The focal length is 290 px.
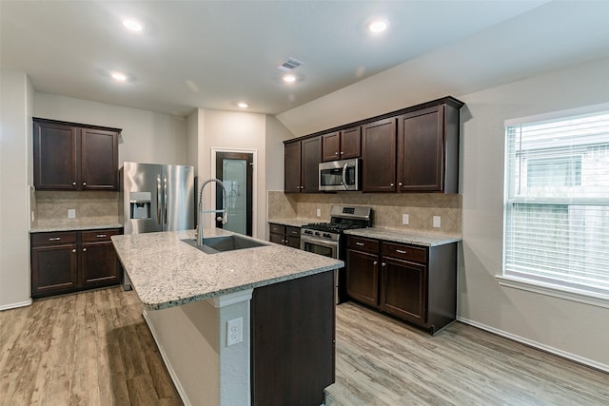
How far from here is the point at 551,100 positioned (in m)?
2.55

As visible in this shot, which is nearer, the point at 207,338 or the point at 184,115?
the point at 207,338

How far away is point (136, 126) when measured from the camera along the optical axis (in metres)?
4.81

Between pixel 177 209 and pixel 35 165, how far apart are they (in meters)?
1.81

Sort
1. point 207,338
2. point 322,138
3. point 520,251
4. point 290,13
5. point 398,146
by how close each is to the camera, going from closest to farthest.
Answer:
point 207,338
point 290,13
point 520,251
point 398,146
point 322,138

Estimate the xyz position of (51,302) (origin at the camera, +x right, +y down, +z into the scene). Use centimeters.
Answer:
(-322, 127, 367)

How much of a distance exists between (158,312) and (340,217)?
8.99ft

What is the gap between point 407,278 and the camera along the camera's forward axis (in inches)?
118

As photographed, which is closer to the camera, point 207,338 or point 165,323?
point 207,338

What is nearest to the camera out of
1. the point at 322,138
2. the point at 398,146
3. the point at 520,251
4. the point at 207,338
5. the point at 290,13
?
the point at 207,338

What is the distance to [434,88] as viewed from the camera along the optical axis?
3193mm

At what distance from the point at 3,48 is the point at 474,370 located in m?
5.26

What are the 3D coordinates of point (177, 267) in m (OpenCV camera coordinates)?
(-0.74, 0.38, 1.69)

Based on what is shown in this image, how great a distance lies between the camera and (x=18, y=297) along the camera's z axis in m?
3.51

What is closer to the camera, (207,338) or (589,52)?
(207,338)

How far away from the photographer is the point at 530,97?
2.66 metres

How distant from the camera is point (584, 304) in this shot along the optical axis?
2381 mm

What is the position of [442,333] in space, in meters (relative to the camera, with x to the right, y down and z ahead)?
(1.40, 1.32, 2.92)

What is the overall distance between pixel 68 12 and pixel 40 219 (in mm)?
3203

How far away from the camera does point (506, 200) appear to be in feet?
9.34

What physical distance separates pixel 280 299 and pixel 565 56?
2.96 metres

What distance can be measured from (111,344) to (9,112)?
301cm

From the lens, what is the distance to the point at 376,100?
3.75m
